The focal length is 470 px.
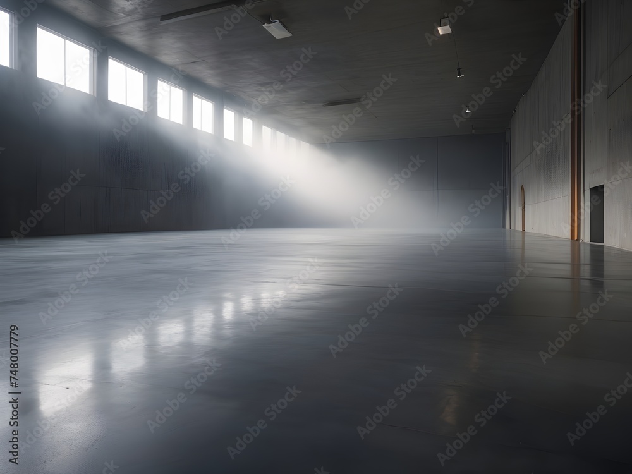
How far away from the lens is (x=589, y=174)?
365 inches

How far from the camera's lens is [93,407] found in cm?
124

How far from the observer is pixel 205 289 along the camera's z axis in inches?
130

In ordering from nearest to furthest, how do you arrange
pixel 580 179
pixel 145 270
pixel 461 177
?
pixel 145 270 < pixel 580 179 < pixel 461 177

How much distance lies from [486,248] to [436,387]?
7.07m

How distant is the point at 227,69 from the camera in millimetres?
16766

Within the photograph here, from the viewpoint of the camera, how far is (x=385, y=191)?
2919cm

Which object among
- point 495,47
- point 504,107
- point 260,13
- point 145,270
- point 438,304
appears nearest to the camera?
point 438,304

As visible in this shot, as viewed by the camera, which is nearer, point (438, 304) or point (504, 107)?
point (438, 304)

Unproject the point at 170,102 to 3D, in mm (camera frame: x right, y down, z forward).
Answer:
(-5442, -5039, 17609)

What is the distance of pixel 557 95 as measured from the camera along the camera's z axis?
12.4 metres

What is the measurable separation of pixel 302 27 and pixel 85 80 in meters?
6.68

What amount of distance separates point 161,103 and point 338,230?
9.15 meters

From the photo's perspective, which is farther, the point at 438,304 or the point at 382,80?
the point at 382,80

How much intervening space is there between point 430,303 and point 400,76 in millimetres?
15886

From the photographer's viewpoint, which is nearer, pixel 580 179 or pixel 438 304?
pixel 438 304

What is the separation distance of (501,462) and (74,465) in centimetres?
88

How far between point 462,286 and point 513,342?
62.6 inches

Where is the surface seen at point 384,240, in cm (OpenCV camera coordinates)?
(162, 8, 1109)

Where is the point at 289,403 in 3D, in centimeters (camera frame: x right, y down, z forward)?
(-7, 45, 127)

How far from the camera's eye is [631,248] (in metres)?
7.00

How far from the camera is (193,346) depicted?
183 centimetres

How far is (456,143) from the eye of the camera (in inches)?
1078
